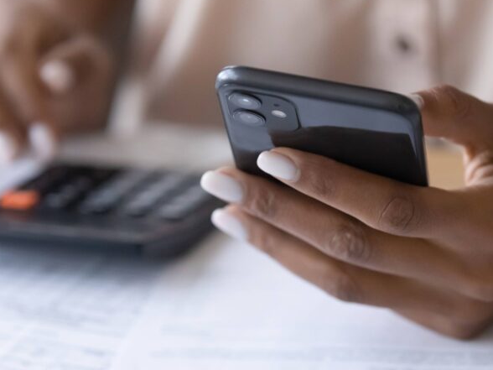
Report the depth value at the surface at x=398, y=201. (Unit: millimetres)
I'd say 544 millimetres.
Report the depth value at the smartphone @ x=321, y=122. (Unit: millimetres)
I'd say 543 millimetres.
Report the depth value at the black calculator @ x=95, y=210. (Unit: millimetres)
I'd say 711 millimetres.
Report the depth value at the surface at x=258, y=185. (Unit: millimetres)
I'd say 572 millimetres.
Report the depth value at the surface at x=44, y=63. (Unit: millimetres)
I'd say 852 millimetres.
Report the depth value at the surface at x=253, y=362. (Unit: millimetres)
I'd say 592 millimetres.
